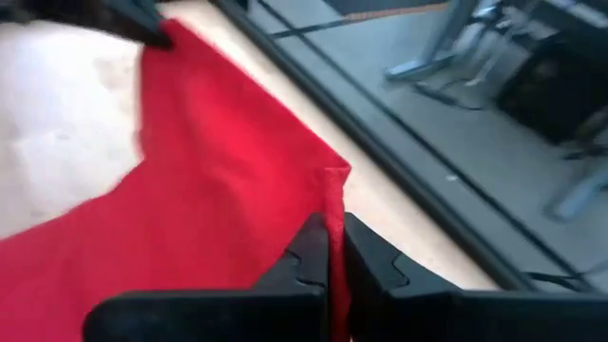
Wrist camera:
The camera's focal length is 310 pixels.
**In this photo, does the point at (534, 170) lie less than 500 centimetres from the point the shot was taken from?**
Yes

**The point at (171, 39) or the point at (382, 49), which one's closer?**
The point at (171, 39)

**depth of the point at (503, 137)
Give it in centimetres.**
208 centimetres

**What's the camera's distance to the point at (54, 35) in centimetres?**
37 centimetres

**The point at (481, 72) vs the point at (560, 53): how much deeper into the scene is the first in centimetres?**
49 centimetres

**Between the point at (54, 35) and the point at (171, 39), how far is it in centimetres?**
29 centimetres

